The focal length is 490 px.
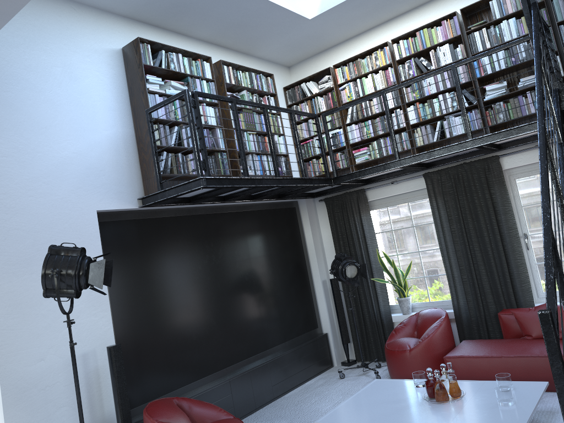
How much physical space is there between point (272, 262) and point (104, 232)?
2481 mm

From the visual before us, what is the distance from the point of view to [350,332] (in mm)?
7078

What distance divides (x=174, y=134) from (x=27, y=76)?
146 centimetres

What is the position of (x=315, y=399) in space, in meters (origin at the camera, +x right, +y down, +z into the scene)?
(0.39, 2.39, 5.62)

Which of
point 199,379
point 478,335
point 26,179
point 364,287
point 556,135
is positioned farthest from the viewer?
point 364,287

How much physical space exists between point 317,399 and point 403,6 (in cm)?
496

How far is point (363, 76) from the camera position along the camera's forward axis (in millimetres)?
6639

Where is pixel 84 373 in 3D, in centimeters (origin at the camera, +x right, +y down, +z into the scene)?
(-166, 153, 411)

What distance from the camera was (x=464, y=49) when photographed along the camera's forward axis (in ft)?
18.8

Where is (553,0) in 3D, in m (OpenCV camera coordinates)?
(2.89, -2.04, 5.19)

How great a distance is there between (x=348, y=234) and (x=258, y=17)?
10.3ft

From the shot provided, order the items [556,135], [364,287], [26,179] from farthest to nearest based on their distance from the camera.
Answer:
[364,287] → [26,179] → [556,135]

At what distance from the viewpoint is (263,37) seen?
643cm

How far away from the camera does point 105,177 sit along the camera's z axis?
467cm

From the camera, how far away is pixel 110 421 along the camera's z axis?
13.8 ft

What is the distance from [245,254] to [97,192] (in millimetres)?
2157

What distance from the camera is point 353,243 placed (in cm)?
691

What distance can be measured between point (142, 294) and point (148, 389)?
89 centimetres

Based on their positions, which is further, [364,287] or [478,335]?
[364,287]

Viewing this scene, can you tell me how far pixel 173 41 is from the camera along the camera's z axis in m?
5.79

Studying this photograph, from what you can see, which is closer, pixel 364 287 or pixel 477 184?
pixel 477 184

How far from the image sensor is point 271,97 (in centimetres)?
668

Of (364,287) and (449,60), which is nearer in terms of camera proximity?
(449,60)
